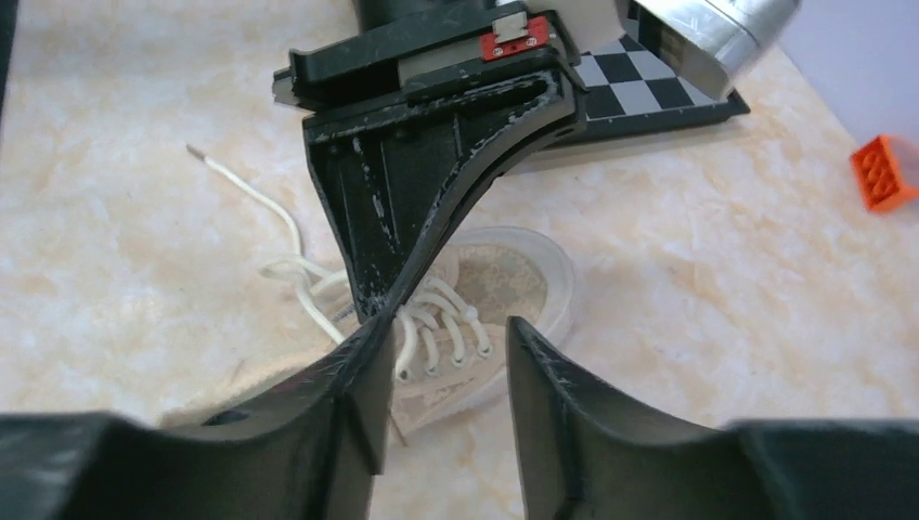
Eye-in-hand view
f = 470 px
If I wanted my jaws lined up with the shoe at [499, 275], how far would I slide sideways?
A) 27 mm left
B) 27 mm right
B) 27 mm right
What's the forward offset of the shoe at [499, 275] from the fingertips along the tool axis?
A) 92 mm
B) 27 mm
C) 15 mm
D) 50 mm
A) 92 mm
